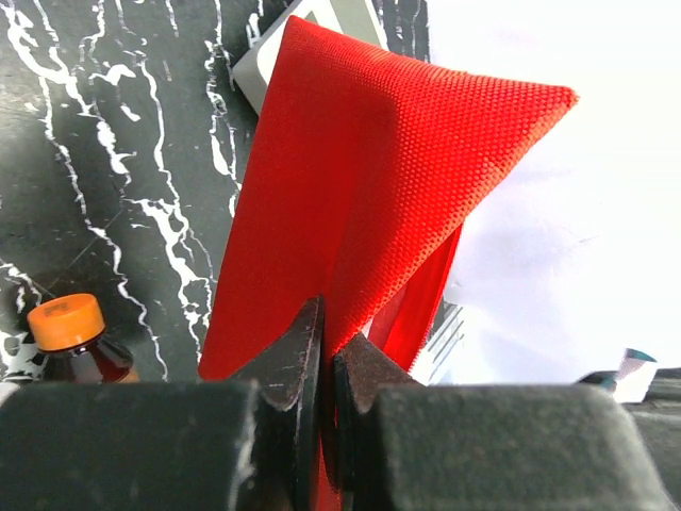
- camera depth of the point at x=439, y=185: 3.6 inches
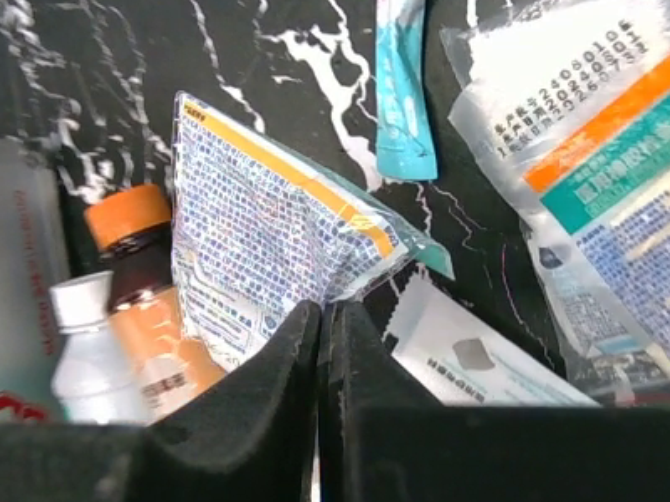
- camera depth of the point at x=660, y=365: 6.8 inches
